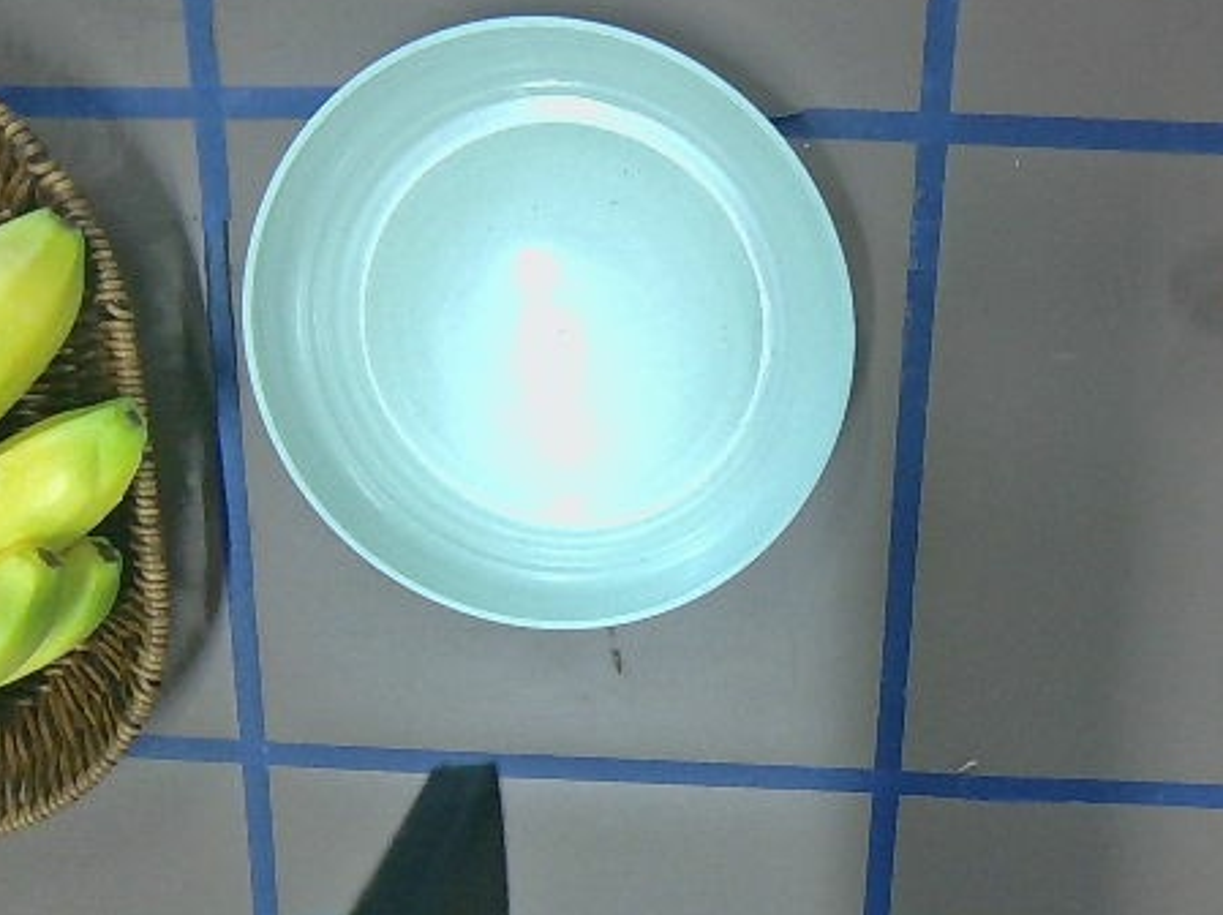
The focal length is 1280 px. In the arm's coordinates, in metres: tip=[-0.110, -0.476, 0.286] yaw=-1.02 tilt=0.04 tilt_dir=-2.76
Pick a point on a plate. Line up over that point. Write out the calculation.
Plate: pixel (548, 317)
Spot straight below the gripper: (850, 400)
Gap right in the picture ≈ -0.100 m
Gap up in the picture ≈ 0.028 m
Picture right, in the arm's axes = (cos(yaw), sin(yaw)) = (cos(-1.02), sin(-1.02)) = (0.523, -0.852)
Picture up, in the arm's axes = (-sin(yaw), cos(yaw)) = (0.852, 0.523)
Move = gap right × picture right + gap up × picture up = -0.100 × (0.523, -0.852) + 0.028 × (0.852, 0.523) = (-0.028, 0.100) m
Target = tip + move = (-0.110, -0.476) + (-0.028, 0.100) = (-0.138, -0.376) m
Length of the move = √((-0.028)² + 0.100²) = 0.104 m
Lined up to begin with (within 0.02 m)? 0.104 ≥ 0.02, so no
